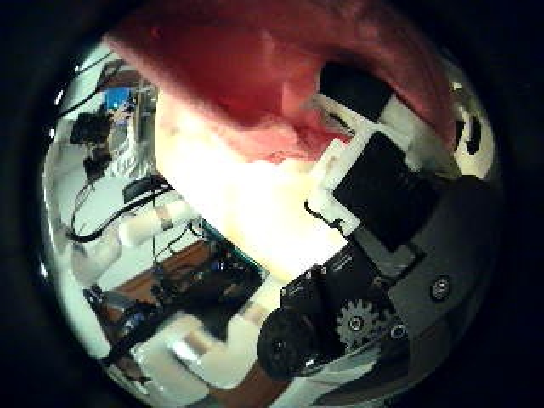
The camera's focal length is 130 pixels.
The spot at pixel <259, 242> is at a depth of 0.281 m.
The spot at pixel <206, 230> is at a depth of 0.526 m.
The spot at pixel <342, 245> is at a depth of 0.178 m.
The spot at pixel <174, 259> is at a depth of 1.332 m.
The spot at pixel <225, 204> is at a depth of 0.308 m.
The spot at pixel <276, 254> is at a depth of 0.263 m.
